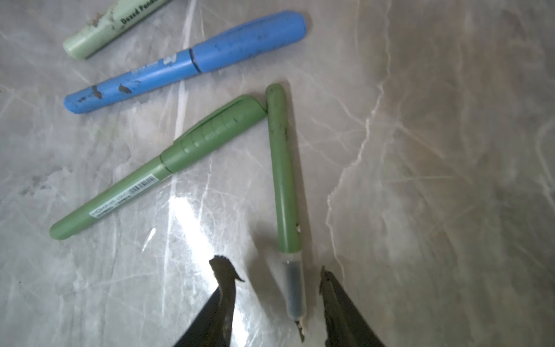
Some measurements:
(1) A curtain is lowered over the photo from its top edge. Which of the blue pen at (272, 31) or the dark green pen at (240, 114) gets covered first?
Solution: the blue pen
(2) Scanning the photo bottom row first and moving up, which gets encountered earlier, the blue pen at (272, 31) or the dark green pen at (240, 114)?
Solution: the dark green pen
